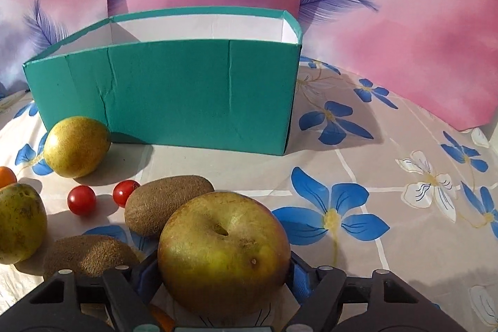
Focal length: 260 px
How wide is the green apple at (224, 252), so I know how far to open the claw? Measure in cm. Best guess: 5.8 cm.
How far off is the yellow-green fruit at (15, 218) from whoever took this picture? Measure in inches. Depth: 5.4 in.
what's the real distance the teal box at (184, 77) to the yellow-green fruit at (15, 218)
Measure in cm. Estimated: 16.6 cm.
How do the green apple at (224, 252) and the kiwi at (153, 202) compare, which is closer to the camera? The closer one is the green apple.
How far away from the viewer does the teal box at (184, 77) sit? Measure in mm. About 189 mm.
